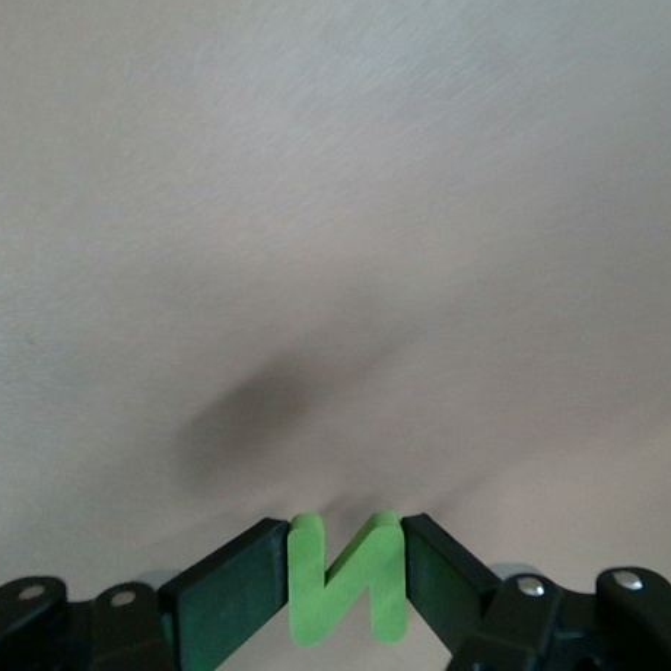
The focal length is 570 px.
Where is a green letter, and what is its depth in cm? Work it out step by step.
Location: (372, 562)
Endpoints: (289, 580), (404, 576)
Span in pixels = √((404 - 289)² + (580 - 576)²) = 115 px
Physical span ≈ 2.8 cm
Distance = focal length × physical span / span in pixels = 570 × 2.8 / 115 = 13.9 cm
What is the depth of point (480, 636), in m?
0.092
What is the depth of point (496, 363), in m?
0.176
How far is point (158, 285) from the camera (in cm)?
15.2
